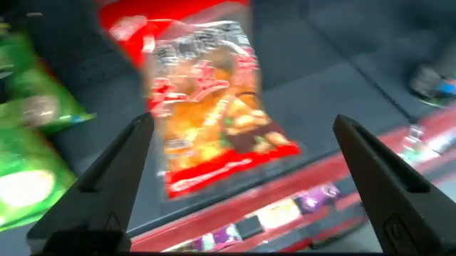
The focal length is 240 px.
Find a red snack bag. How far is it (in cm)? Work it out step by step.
Pixel: (222, 138)
Edges: (179, 21), (234, 172)
Span in the image = sqrt((234 - 179)^2 + (172 - 21)^2) = 161 px
Actual span: about 19.9 cm
Depth = focal length * actual span / span in the image = 240 * 19.9 / 161 = 29.7 cm
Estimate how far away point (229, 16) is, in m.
0.29
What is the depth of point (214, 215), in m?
0.30
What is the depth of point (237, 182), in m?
0.30
